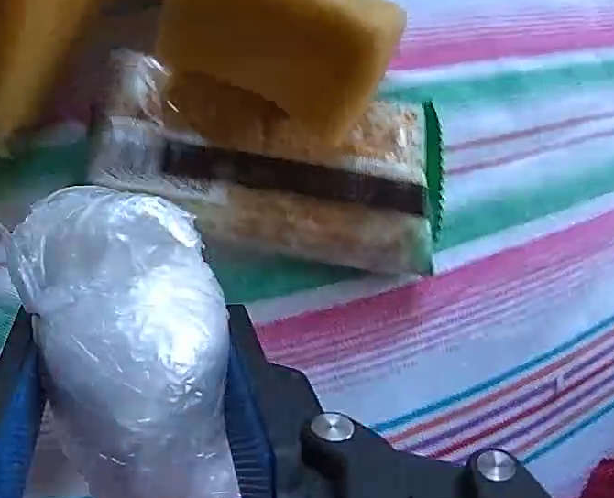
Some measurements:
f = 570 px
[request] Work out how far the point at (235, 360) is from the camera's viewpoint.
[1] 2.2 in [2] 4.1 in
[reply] [2]
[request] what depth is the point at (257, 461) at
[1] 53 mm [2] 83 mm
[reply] [2]
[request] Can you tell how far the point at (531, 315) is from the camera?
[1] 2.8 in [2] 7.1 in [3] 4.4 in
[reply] [2]
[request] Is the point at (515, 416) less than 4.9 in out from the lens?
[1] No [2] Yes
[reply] [1]
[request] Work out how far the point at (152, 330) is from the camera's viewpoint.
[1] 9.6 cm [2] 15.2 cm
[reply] [1]
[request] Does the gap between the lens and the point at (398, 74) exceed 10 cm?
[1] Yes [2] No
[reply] [1]
